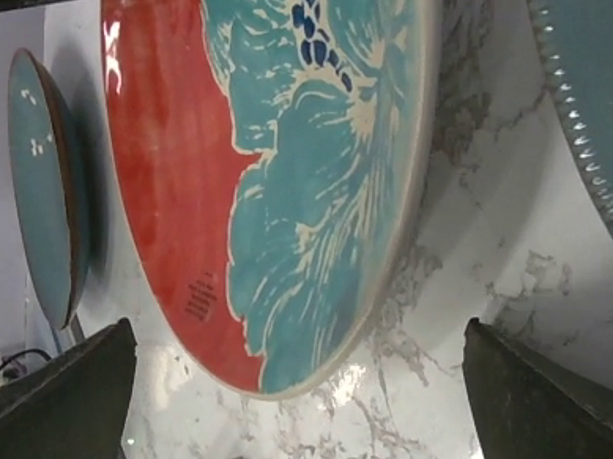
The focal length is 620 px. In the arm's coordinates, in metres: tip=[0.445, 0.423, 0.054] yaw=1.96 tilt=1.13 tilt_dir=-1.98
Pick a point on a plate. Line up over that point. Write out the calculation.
Plate: pixel (270, 55)
Where the gripper would land: (343, 327)
Gap right in the picture ≈ -0.056 m
Gap up in the picture ≈ 0.074 m
Picture right, in the arm's axes = (cos(yaw), sin(yaw)) = (cos(1.96), sin(1.96)) = (-0.379, 0.925)
Picture up, in the arm's axes = (-sin(yaw), cos(yaw)) = (-0.925, -0.379)
Move = gap right · picture right + gap up · picture up = -0.056 · (-0.379, 0.925) + 0.074 · (-0.925, -0.379) = (-0.047, -0.080) m
New position = tip + move = (0.445, 0.423) + (-0.047, -0.080) = (0.398, 0.343) m
Length of the move = √((-0.047)² + (-0.080)²) = 0.093 m
Lined up before the move (within 0.02 m)? 0.093 ≥ 0.02, so no
